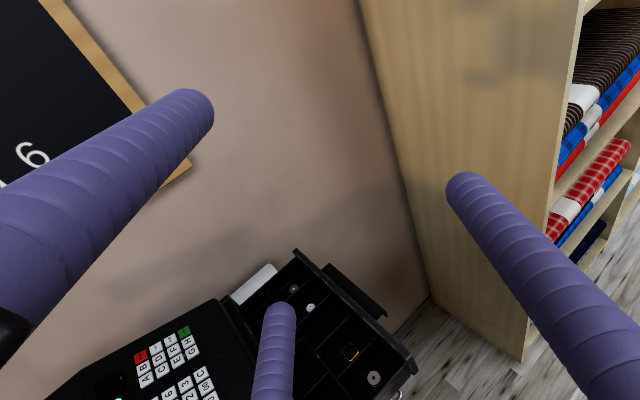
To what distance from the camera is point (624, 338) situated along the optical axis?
6.1 cm

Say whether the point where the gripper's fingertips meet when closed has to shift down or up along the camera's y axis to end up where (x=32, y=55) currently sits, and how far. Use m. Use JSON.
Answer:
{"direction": "up", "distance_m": 0.200}

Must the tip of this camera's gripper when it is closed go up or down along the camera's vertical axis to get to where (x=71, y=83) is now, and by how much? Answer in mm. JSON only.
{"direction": "up", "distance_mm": 174}

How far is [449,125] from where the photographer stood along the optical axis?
2.349ft

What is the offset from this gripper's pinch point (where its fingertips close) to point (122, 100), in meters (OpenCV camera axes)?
(-0.312, -0.163, 0.359)

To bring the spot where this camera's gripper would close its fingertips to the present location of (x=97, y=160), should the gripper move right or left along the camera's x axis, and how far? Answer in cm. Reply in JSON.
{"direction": "left", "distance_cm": 3.8}

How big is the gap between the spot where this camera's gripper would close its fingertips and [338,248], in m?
0.847

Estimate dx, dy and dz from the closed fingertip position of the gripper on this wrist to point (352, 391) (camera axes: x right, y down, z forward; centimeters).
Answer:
(5.6, 30.8, 37.4)

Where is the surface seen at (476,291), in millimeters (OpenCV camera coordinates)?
(562, 328, 1128)

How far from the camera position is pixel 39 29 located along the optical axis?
418 mm

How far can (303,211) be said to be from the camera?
83.1 centimetres

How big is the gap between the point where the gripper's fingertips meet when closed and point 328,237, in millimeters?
794

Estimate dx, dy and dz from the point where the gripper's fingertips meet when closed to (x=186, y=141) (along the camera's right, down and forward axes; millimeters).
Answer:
(-34, -21, -55)

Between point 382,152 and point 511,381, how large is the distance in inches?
41.04

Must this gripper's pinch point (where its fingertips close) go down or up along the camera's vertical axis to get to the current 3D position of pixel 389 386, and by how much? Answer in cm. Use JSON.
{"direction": "down", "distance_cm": 27.3}

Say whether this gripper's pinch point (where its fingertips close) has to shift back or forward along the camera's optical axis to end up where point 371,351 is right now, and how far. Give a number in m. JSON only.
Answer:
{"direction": "forward", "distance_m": 0.394}

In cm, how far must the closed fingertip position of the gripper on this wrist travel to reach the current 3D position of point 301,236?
72.8

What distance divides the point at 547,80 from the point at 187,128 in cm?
59.4

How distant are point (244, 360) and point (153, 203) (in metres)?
0.332

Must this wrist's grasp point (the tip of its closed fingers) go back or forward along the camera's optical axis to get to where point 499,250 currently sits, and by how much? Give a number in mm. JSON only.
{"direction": "back", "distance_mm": 49}
